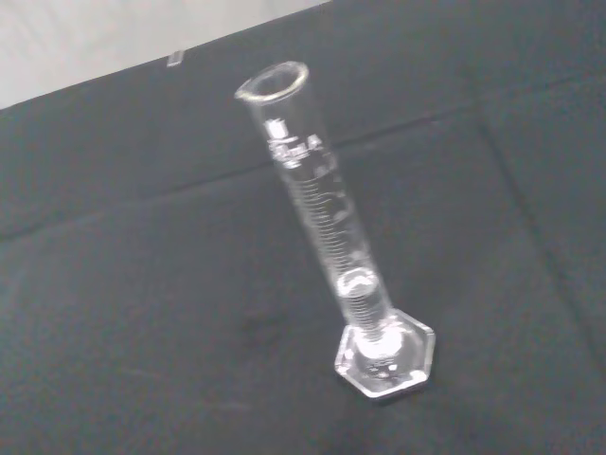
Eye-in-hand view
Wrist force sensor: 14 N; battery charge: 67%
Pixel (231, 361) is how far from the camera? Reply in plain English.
Pixel (231, 361) has a depth from the camera of 0.396 meters.
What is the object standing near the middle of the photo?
A clear glass measuring cylinder
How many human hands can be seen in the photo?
None
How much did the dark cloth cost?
Can't tell from the photo
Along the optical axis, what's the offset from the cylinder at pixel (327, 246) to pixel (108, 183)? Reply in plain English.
How much farther pixel (108, 183) is than the cylinder at pixel (327, 246) from the camera: 0.336 meters.
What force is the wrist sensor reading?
14 N
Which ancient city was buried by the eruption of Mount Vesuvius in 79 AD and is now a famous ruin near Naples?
The city was Pompeii.
